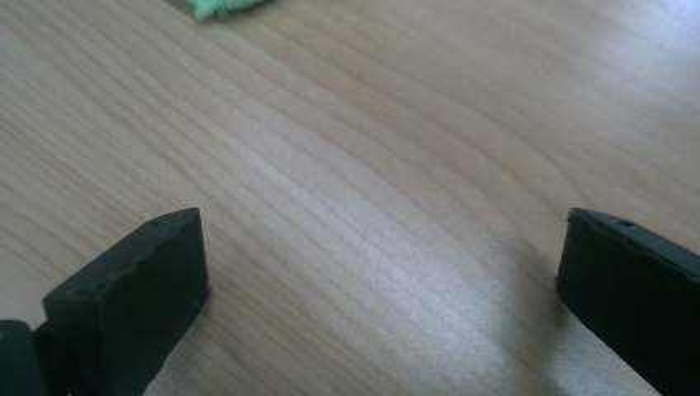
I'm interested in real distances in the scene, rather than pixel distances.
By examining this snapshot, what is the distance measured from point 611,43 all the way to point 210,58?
15.5cm

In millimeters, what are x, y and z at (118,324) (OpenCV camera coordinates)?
(-37, 20, 57)

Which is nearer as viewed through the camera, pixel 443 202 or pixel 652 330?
pixel 652 330

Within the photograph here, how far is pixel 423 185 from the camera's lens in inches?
4.42

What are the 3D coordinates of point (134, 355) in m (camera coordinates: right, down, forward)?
(-0.036, 0.027, 0.060)

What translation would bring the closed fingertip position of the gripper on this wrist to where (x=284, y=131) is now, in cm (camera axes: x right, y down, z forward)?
(-3.0, -2.9, 0.8)

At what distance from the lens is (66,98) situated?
126mm

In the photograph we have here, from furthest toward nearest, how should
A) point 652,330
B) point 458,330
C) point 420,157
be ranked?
point 420,157 → point 458,330 → point 652,330

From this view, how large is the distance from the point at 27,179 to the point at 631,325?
163 millimetres

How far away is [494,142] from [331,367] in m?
0.086

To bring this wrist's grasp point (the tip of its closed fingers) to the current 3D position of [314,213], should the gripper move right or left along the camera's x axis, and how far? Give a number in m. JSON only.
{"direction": "left", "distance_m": 0.019}

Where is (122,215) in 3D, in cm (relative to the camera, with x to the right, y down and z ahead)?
(-6.8, 0.5, 10.7)

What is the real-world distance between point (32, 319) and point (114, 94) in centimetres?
7.6

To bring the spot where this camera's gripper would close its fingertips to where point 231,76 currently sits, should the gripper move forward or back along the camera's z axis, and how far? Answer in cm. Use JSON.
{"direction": "forward", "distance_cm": 1.8}

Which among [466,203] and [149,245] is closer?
[149,245]

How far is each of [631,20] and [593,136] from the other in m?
0.065

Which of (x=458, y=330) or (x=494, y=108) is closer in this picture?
(x=458, y=330)

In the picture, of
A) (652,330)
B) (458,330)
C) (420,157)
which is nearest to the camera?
(652,330)

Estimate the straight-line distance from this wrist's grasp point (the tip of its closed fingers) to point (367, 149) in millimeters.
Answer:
23

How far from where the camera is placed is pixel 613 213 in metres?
0.109

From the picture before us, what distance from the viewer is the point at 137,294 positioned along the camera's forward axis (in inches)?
2.39

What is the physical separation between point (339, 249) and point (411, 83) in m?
0.067

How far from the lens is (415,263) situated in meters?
0.102

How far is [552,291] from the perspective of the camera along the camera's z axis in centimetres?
9.9

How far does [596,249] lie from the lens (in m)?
0.073

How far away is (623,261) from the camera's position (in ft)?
0.220

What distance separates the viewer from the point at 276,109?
0.124m
